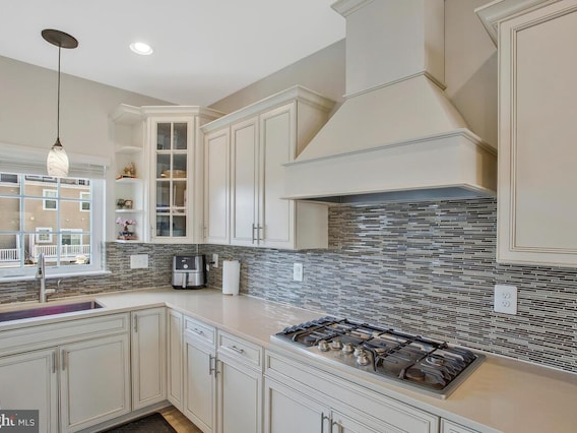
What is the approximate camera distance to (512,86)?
3.88 ft

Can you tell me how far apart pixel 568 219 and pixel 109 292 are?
10.0 feet

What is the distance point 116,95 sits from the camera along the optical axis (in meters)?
2.91

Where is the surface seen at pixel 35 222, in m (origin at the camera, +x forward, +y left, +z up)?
(2.62, 1.95, -0.04)

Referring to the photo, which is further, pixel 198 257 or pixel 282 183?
pixel 198 257

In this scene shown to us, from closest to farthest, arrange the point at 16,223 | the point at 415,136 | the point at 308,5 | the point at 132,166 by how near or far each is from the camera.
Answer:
1. the point at 415,136
2. the point at 308,5
3. the point at 16,223
4. the point at 132,166

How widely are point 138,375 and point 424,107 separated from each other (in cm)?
251

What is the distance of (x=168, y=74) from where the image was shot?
2648 millimetres

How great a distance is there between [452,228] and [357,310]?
0.74m

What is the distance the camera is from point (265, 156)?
2.24 metres

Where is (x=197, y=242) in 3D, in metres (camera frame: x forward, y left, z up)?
(2.83, 0.76, -0.22)

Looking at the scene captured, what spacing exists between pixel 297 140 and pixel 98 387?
2.11 meters

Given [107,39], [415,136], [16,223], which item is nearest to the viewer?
[415,136]

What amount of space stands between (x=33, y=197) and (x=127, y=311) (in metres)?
1.19

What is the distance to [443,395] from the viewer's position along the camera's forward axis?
3.69 feet

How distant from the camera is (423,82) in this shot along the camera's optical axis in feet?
4.81

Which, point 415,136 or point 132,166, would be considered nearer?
point 415,136

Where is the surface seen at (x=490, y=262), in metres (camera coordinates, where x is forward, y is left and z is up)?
(1.49, -0.90, -0.21)

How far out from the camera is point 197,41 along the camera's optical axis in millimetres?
2167

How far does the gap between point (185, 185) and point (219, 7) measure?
142 centimetres

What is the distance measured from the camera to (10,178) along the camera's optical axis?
2517 mm

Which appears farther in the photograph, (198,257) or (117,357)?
(198,257)

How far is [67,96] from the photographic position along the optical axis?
8.75ft
